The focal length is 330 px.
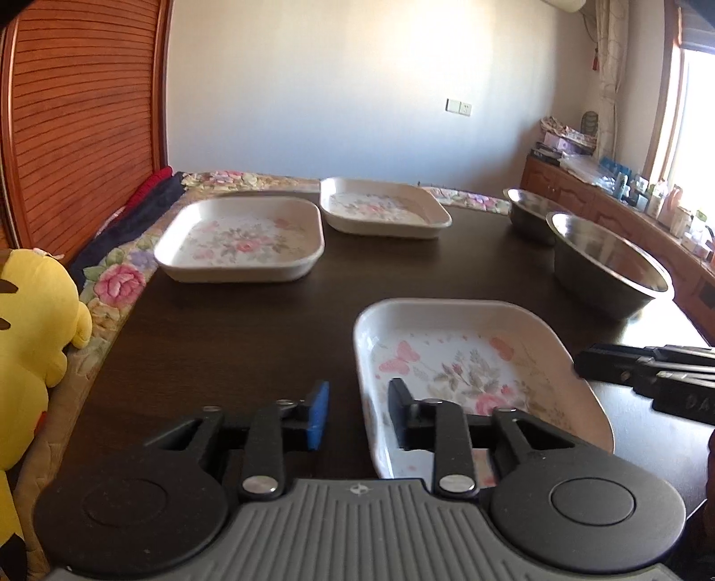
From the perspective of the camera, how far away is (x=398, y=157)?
1.984 m

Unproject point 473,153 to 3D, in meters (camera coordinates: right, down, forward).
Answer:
(0.758, -1.061, 1.977)

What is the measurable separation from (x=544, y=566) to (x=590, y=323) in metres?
0.309

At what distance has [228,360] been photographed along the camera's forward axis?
190 mm

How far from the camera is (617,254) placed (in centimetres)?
32.4

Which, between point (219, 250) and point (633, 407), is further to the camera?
point (219, 250)

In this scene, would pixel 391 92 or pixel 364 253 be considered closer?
pixel 364 253

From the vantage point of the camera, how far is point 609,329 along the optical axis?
268 mm

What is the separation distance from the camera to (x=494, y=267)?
0.327 metres

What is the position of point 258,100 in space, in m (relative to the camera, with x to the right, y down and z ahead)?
(-0.624, -1.278, 1.668)

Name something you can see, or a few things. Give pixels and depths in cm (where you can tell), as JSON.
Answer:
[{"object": "bright yellow plush toy", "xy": [31, 335]}, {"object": "dark brown table", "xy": [268, 322], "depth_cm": 22.2}]

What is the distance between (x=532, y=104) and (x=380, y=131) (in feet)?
3.658

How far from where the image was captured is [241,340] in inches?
8.05

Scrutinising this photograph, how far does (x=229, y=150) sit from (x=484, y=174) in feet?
5.642

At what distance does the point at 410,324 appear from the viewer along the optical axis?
0.721ft

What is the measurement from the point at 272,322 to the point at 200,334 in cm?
5.1

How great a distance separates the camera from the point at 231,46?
1.417 m

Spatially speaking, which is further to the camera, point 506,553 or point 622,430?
point 622,430
